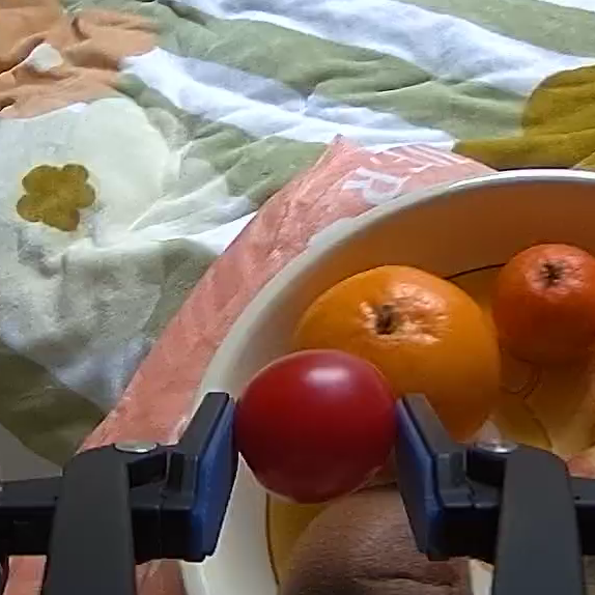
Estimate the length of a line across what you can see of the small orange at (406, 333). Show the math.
Actual size ≈ 5.4 cm
Opposite edges: (328, 290), (499, 385)
Apparent size = √((499 − 328)² + (385 − 290)²) = 196 px
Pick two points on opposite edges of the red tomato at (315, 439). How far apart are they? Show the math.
Actual size ≈ 2.8 cm
Opposite edges: (315, 349), (315, 502)
Apparent size = 502 − 349 = 153 px
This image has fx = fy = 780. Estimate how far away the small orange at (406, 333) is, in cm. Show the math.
Distance from the camera = focal length × actual size ÷ apparent size = 780 × 5.4 ÷ 196 = 21.5 cm
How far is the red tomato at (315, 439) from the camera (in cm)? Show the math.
Distance from the camera = focal length × actual size ÷ apparent size = 780 × 2.8 ÷ 153 = 14.3 cm
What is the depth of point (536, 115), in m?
0.604
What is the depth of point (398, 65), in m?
0.677
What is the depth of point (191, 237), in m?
0.559
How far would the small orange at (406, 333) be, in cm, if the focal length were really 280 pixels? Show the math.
Distance from the camera = focal length × actual size ÷ apparent size = 280 × 5.4 ÷ 196 = 7.7 cm
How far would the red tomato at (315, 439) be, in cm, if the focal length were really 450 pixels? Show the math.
Distance from the camera = focal length × actual size ÷ apparent size = 450 × 2.8 ÷ 153 = 8.2 cm
